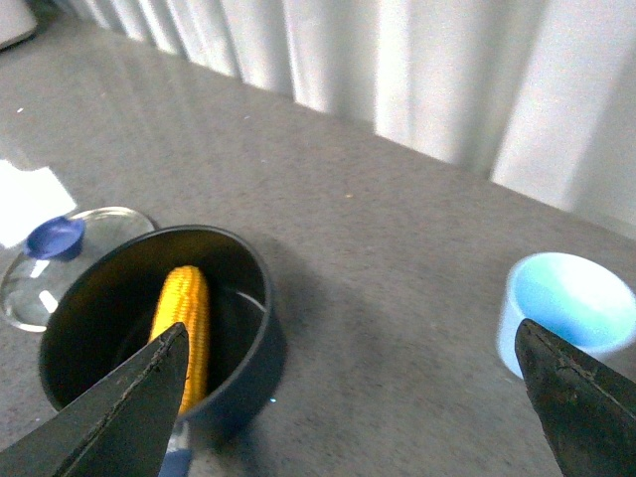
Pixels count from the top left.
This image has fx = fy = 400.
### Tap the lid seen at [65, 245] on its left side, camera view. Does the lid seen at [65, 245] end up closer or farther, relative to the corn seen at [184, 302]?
Closer

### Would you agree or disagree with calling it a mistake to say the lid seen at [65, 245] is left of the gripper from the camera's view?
Disagree

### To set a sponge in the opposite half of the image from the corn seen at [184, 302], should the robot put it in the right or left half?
Right

